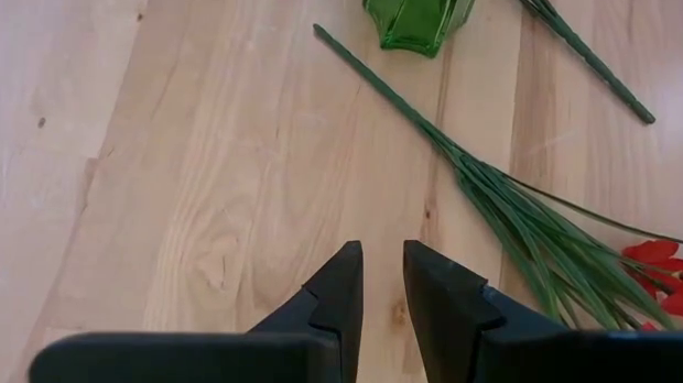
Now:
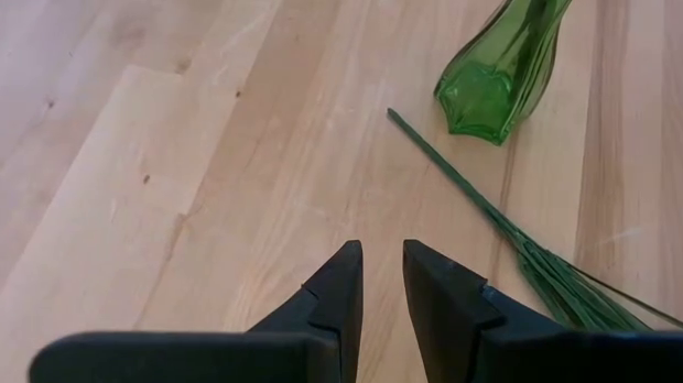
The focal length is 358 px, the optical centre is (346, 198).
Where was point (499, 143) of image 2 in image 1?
[433, 56]
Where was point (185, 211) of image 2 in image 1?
[95, 155]
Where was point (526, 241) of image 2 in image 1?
[461, 155]
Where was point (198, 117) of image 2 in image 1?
[96, 46]
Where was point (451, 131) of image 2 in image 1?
[382, 45]
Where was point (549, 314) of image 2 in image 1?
[486, 223]
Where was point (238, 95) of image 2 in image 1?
[140, 18]
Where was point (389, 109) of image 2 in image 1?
[315, 25]
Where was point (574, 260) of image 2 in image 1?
[509, 168]
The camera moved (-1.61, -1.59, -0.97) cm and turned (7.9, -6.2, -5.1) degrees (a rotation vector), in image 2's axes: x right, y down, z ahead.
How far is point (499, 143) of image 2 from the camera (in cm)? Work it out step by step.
Same point in image 1: (433, 56)
Lens distortion: small
With the camera's turn undone = (433, 56) rotated by (-7.9, 6.2, 5.1) degrees = (481, 116)
Shift in y = 116 − 143 = -27 px
Pixels from centre = 116 − 198 = -82 px
Depth = (focal length × move down − pixels from centre × move ahead) / shift = (358 × (-1.59) − (-82) × (-0.97)) / (-27) = (-569.22 − 79.54) / (-27) = -648.76 / (-27) = 24.0 cm
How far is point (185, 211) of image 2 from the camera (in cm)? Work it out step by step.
Same point in image 1: (95, 155)
Lens distortion: small
With the camera's turn undone = (95, 155) rotated by (-7.9, 6.2, 5.1) degrees = (153, 187)
Shift in x = 153 − 185 = -32 px
Pixels from centre = 153 − 346 = -193 px
Depth = (focal length × move right − pixels from centre × move ahead) / shift = (358 × (-1.61) − (-193) × (-0.97)) / (-32) = (-576.38 − 187.21) / (-32) = -763.59 / (-32) = 23.9 cm
